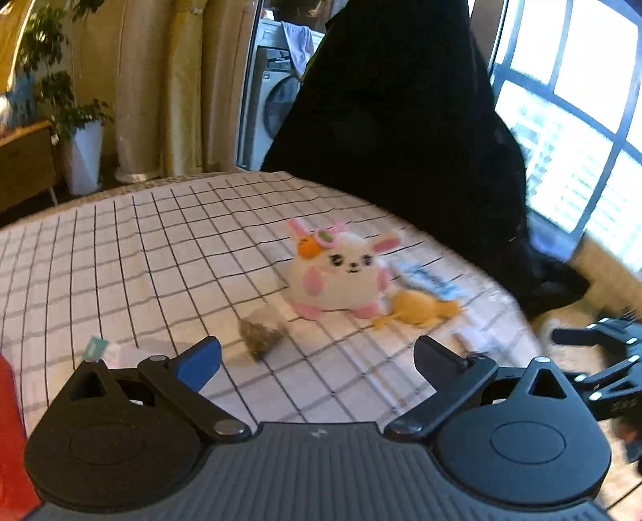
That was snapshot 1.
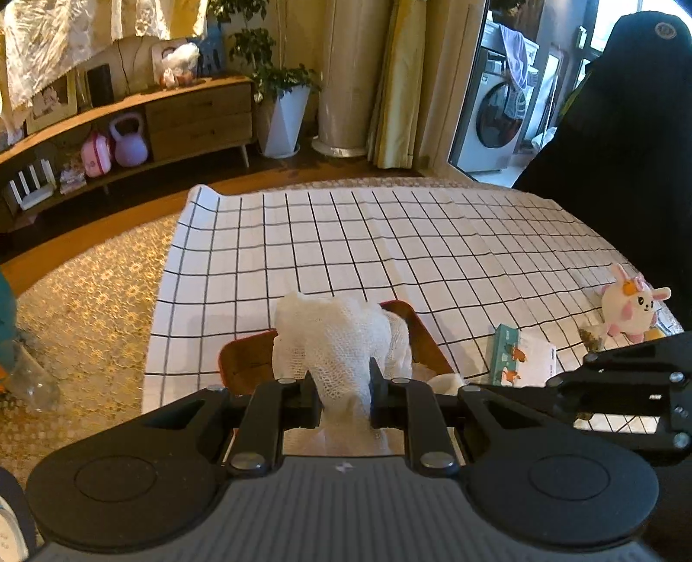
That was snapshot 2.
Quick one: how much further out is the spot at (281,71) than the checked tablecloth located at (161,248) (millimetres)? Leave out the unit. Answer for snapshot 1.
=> 1113
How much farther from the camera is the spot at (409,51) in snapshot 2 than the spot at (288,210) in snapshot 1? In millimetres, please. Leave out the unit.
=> 682
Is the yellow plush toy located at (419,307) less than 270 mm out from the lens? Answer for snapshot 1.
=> no
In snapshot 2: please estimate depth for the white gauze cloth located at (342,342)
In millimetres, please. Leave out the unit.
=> 118
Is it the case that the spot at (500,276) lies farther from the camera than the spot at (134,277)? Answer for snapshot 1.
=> yes
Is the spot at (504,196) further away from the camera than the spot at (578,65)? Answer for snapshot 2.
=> no
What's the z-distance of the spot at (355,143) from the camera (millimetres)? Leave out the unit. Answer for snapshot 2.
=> 1657
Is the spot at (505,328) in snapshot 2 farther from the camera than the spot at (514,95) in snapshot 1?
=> no
